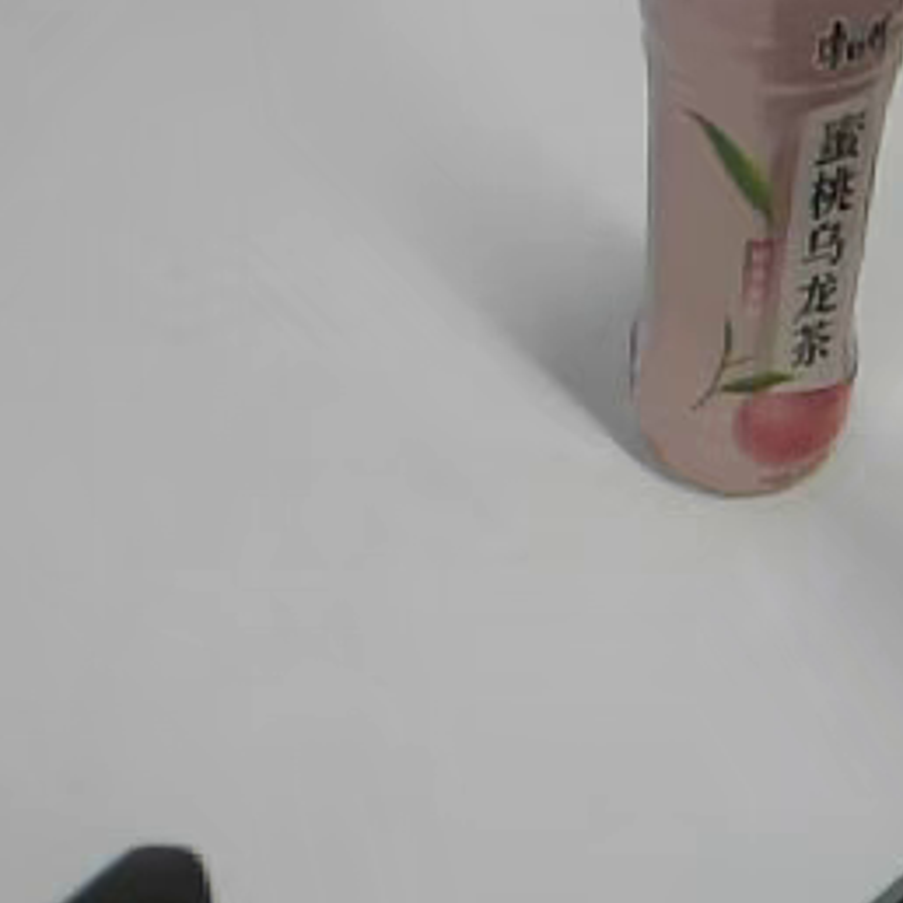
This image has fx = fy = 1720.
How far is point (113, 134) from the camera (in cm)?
55.8
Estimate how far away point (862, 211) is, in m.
0.41
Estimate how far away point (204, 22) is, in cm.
60.3
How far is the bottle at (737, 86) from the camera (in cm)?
38.1
